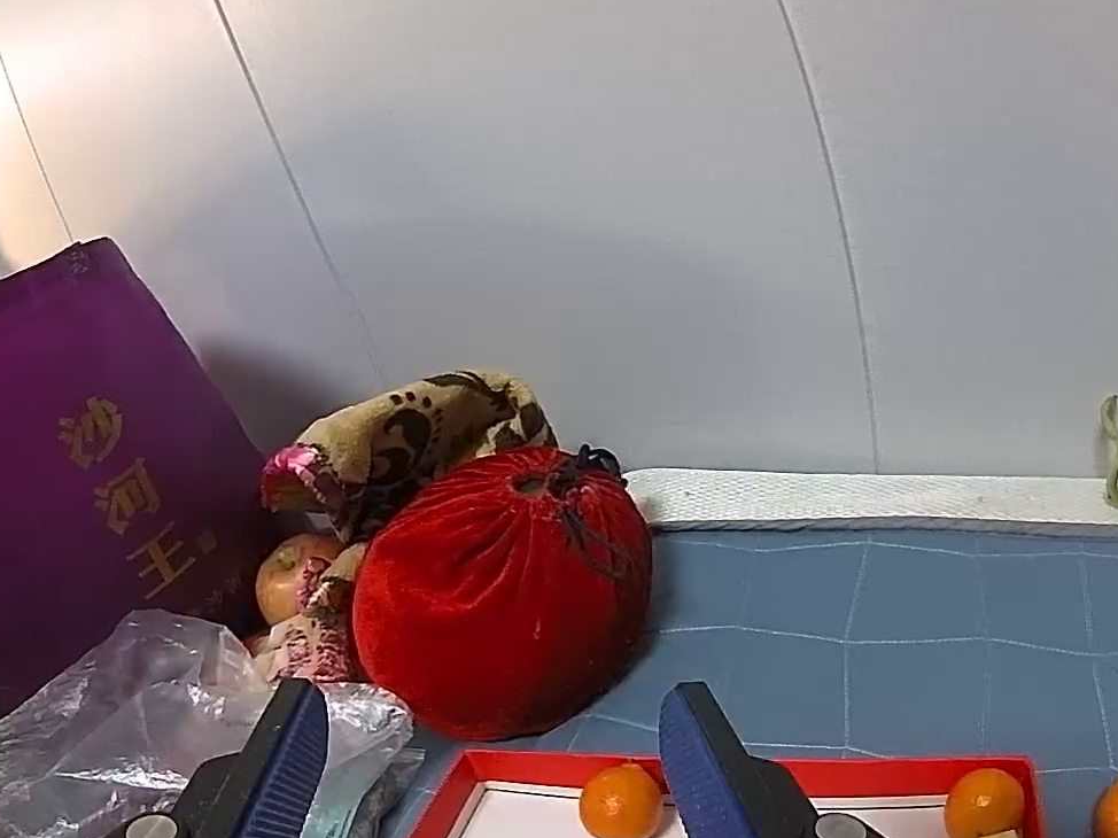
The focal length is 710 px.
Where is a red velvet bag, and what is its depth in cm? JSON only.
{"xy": [503, 594], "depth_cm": 34.4}
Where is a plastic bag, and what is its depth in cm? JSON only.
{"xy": [114, 734], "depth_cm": 33.7}
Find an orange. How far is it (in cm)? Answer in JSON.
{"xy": [987, 801], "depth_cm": 19.7}
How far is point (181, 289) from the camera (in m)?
0.655
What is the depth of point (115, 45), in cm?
49.5
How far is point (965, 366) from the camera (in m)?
0.345
